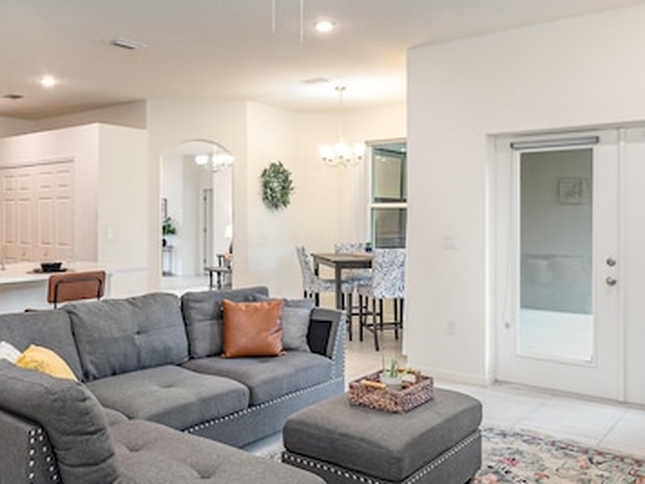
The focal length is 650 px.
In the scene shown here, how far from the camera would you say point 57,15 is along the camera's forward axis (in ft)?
14.8

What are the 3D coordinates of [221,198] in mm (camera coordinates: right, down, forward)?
(-2115, -903, 13401)

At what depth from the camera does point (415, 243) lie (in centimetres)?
564

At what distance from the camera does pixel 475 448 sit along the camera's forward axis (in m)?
3.29

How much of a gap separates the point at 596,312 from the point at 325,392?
7.16 feet

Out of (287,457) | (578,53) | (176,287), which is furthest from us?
(176,287)

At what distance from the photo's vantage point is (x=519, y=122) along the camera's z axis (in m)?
5.10

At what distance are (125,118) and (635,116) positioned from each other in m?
5.60

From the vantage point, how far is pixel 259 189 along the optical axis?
7.92m

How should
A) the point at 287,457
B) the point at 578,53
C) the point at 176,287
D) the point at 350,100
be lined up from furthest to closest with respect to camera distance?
the point at 176,287, the point at 350,100, the point at 578,53, the point at 287,457

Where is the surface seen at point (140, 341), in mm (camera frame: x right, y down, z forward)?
(-1098, 599, 3820)

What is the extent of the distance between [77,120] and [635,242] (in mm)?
6811

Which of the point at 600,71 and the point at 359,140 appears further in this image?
the point at 359,140

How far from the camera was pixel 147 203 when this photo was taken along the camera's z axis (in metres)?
7.74

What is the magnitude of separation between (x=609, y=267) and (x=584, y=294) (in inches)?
11.2

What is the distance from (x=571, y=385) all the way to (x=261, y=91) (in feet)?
14.3

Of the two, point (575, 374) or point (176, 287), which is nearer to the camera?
point (575, 374)

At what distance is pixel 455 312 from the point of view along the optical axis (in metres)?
5.45

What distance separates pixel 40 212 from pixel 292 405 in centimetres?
543

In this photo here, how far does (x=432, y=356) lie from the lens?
5584 millimetres

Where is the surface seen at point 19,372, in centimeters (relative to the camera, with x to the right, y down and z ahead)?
(-100, 43, 207)

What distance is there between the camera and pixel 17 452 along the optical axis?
1874 millimetres

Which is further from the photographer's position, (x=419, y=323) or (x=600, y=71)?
(x=419, y=323)
